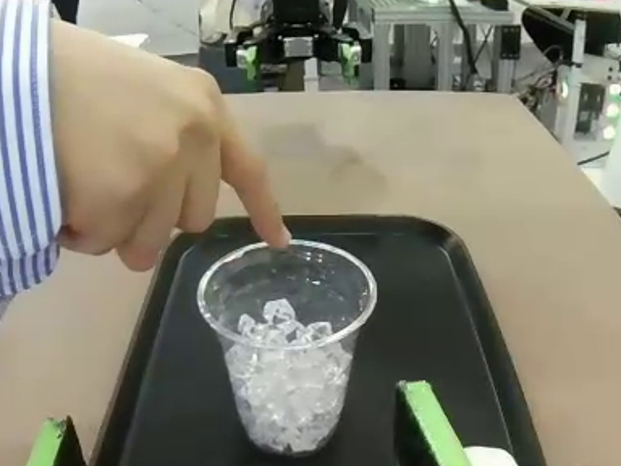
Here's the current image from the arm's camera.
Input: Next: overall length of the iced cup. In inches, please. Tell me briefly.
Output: Tip to tip, the iced cup measures about 4.6 inches.
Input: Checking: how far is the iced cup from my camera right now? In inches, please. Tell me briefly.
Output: The camera is separated from the iced cup by 13.6 inches.
